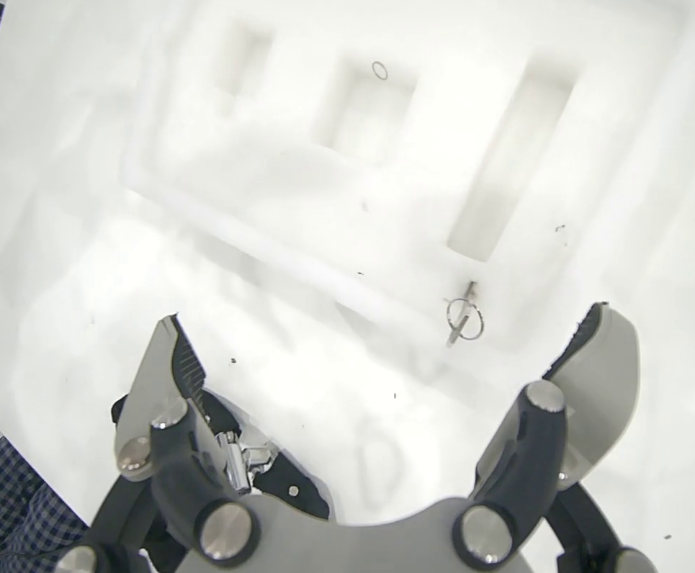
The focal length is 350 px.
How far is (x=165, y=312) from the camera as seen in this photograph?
1.001 feet

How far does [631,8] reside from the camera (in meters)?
0.134

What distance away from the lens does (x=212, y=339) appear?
287mm

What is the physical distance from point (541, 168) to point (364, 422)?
19.1 cm

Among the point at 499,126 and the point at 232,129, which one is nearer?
the point at 499,126

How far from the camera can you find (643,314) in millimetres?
170

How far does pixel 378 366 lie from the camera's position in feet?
0.764

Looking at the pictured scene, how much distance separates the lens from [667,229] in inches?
6.43

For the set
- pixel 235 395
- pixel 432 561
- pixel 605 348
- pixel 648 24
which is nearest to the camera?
pixel 432 561

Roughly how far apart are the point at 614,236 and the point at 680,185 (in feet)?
0.133

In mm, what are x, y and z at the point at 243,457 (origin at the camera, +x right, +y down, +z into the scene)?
(-78, 125, 252)

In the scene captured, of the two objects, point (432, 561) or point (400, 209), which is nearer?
point (432, 561)

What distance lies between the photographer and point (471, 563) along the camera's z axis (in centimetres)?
5.2

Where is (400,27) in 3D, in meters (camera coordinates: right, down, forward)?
(0.028, -0.140, 0.183)

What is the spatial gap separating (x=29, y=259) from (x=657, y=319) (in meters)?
0.561

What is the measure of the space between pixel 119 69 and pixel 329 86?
22.9 cm

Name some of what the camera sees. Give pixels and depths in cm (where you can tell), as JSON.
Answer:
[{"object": "tiny ring", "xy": [380, 69]}, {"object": "white foam tray", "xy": [642, 23], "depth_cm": 13.3}, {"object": "small metal key", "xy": [464, 313], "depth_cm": 17.2}]

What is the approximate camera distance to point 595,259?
0.582 ft
